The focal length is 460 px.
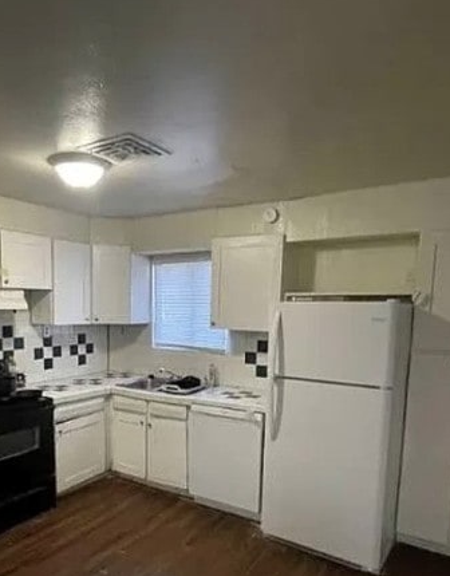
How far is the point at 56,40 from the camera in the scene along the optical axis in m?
1.37

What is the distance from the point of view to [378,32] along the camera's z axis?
145 cm

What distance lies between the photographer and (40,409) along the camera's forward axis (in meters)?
2.99

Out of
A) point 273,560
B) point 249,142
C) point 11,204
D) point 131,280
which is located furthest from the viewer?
point 131,280

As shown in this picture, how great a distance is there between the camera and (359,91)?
1.81 m

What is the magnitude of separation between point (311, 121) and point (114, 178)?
1.24m

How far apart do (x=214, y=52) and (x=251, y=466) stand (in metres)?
2.51

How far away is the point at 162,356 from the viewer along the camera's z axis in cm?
416

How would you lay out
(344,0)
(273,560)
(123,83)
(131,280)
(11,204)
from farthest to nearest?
(131,280) > (11,204) > (273,560) > (123,83) > (344,0)

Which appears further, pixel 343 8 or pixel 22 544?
pixel 22 544

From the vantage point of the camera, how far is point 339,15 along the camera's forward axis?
136 centimetres

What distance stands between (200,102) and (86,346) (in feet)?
9.59

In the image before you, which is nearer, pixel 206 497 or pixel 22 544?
pixel 22 544

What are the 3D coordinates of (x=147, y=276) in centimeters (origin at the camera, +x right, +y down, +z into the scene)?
(-73, -9, 425)

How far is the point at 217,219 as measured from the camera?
3.75 m

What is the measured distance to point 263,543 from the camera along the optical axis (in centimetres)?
288

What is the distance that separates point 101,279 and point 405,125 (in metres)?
2.58

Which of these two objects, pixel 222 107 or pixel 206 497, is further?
pixel 206 497

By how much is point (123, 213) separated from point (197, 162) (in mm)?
1534

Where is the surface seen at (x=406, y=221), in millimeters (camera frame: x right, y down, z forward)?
(1086, -384, 3101)

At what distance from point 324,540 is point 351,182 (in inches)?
85.7

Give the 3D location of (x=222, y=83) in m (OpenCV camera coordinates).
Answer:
(-0.02, -0.69, 1.68)

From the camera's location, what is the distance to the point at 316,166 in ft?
8.88
